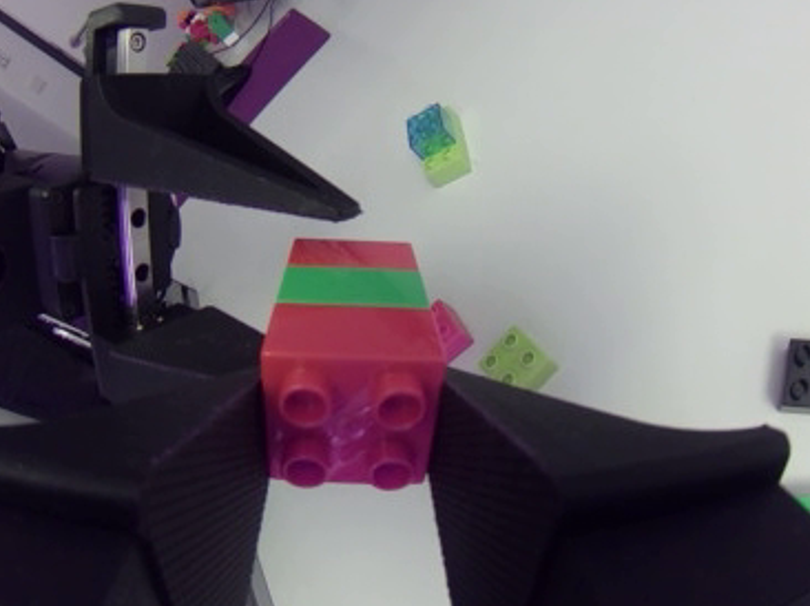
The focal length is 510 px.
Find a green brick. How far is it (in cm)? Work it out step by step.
Location: (315, 281)
Edge pixels: (282, 283), (424, 289)
Size in pixels = sqrt((424 - 282)**2 + (289 - 283)**2) = 142 px
Real size ~ 3.1 cm
Distance from the camera = focal length * real size / size in pixels = 510 * 3.1 / 142 = 11.1 cm
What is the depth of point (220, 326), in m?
0.156
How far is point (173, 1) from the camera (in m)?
2.143
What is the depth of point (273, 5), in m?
0.961
